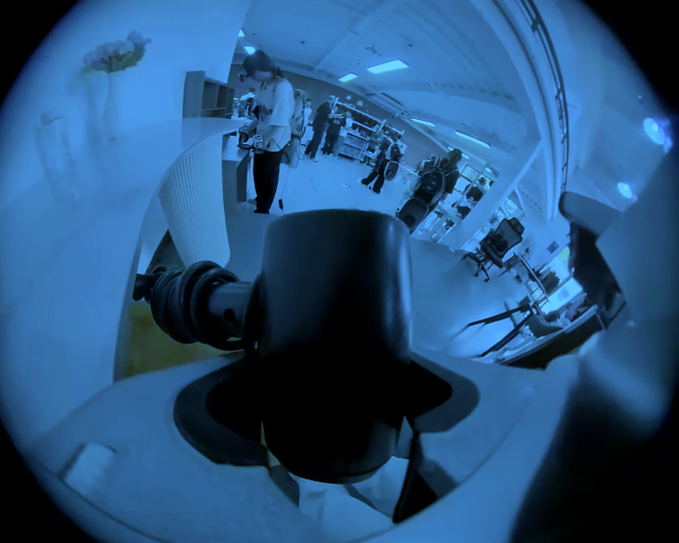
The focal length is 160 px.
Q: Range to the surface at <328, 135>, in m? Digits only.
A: 3.98
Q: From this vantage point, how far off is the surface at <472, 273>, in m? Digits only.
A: 2.19
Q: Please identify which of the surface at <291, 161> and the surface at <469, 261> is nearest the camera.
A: surface at <291, 161>
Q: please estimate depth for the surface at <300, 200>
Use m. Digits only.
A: 2.18
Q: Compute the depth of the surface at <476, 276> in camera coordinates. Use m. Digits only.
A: 2.17
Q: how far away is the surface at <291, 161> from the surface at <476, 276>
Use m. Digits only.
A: 3.14
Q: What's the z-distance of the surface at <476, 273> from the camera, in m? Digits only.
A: 2.23
